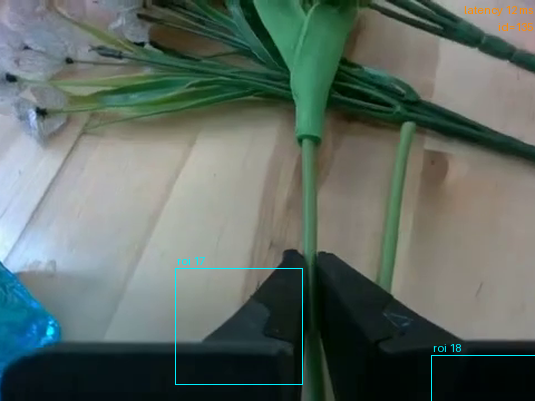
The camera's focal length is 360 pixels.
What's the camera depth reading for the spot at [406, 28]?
It's about 0.153 meters away.

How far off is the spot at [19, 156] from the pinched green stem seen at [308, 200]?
About 0.128 meters, straight-line.

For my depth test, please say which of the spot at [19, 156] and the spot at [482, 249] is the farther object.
Probably the spot at [19, 156].

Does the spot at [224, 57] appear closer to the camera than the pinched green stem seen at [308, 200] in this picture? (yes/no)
no

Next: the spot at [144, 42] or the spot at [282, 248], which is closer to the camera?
The spot at [282, 248] is closest.

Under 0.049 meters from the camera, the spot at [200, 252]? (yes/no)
no

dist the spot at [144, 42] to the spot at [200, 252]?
I'd say 0.106 meters.

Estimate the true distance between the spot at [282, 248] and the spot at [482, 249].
It's about 0.061 meters.

